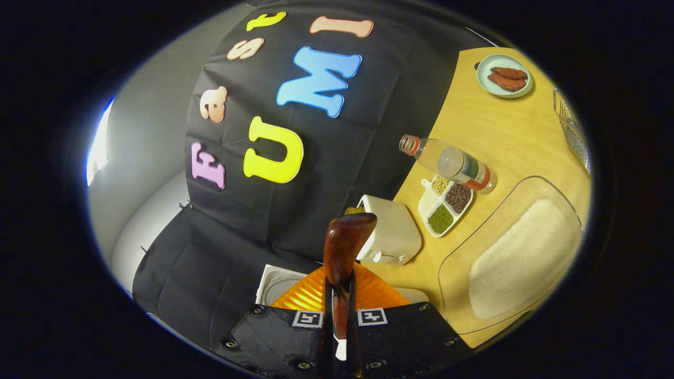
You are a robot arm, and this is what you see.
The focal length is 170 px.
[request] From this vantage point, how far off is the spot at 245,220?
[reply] 98cm
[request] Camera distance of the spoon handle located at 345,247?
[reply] 9cm
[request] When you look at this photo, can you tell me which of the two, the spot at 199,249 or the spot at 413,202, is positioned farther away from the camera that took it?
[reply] The spot at 199,249
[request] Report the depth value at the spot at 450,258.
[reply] 32cm
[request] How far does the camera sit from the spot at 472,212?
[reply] 30cm
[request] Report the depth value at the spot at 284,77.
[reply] 57cm
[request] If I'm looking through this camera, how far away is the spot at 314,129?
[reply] 69cm
